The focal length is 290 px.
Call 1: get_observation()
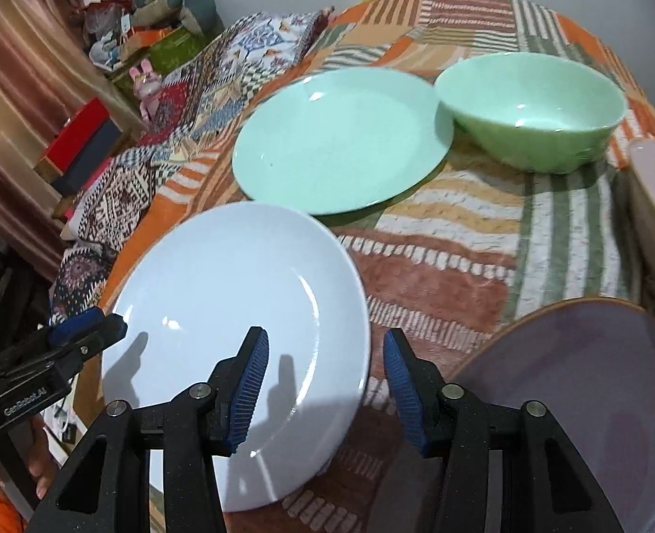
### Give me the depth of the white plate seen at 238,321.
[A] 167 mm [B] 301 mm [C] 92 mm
[A] 167 mm

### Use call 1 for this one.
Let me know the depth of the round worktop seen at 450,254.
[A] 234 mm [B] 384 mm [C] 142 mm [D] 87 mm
[C] 142 mm

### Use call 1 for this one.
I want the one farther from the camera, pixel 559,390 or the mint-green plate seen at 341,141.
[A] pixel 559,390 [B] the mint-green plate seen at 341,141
[B] the mint-green plate seen at 341,141

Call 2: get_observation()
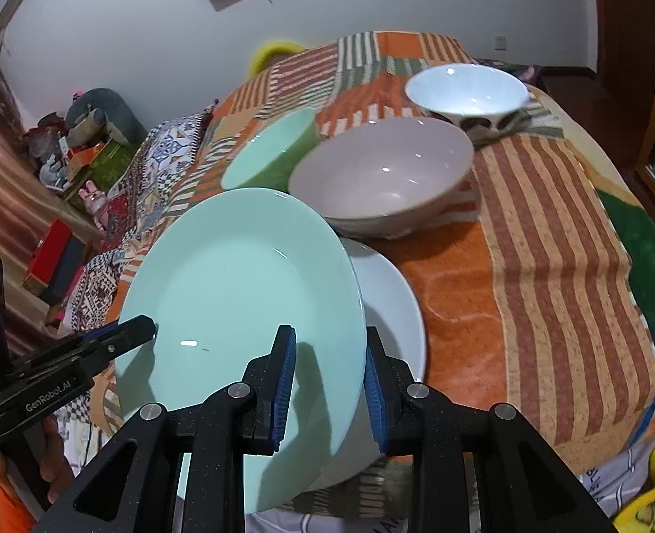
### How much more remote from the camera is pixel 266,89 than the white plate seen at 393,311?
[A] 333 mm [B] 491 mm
[B] 491 mm

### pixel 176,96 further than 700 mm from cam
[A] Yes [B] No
[A] Yes

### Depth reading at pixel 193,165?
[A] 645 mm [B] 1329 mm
[A] 645 mm

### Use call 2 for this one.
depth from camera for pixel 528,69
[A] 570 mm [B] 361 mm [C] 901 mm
[C] 901 mm

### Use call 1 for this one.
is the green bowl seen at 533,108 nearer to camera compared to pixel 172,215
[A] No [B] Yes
[B] Yes

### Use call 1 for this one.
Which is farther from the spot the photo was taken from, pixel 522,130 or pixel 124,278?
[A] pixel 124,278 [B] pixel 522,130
[A] pixel 124,278

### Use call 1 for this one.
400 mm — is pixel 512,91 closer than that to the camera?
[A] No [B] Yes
[B] Yes

